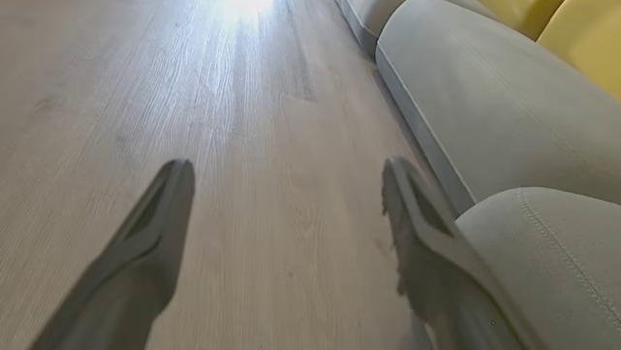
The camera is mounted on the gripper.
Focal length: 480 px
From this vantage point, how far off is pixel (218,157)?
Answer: The camera is 995 millimeters from pixel (218,157).
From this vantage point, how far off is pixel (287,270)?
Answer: The camera is 819 millimeters from pixel (287,270).
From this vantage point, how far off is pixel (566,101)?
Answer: The camera is 1046 millimeters from pixel (566,101).
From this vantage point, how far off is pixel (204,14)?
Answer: The camera is 1627 millimeters from pixel (204,14).
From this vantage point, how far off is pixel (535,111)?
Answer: The camera is 982 millimeters from pixel (535,111).
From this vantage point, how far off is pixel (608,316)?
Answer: The camera is 477 millimeters from pixel (608,316).
